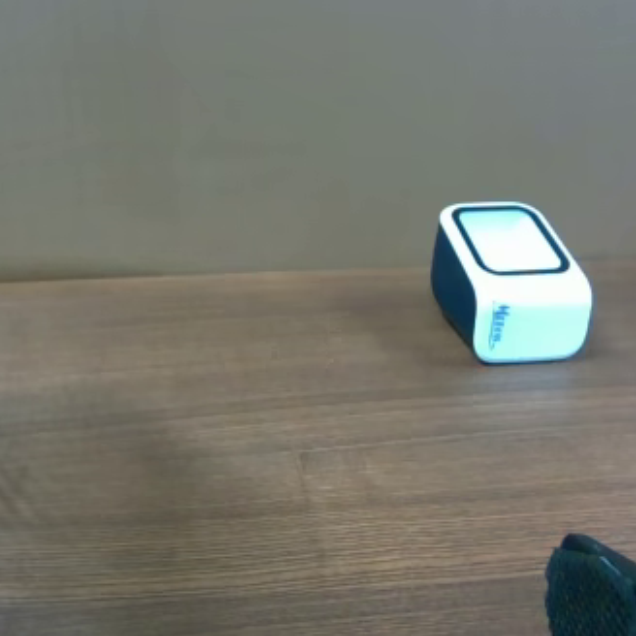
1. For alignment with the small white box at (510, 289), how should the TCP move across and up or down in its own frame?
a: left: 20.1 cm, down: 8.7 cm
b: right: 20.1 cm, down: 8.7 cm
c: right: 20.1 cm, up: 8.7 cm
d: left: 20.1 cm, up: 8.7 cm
b
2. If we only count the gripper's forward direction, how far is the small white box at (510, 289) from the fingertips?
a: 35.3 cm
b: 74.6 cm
a
